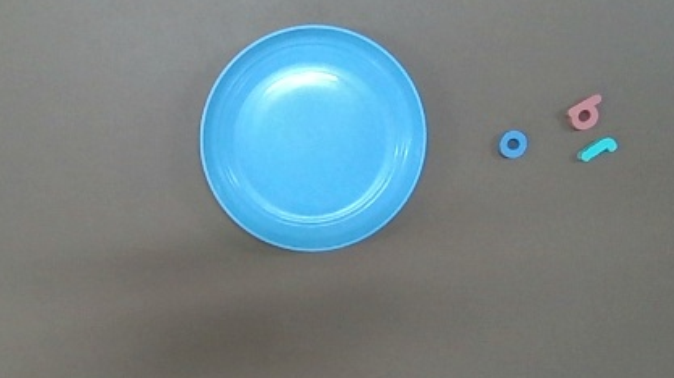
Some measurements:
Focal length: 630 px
the blue plate width	20 centimeters.
sensor-to-blue plate distance	57 centimeters.
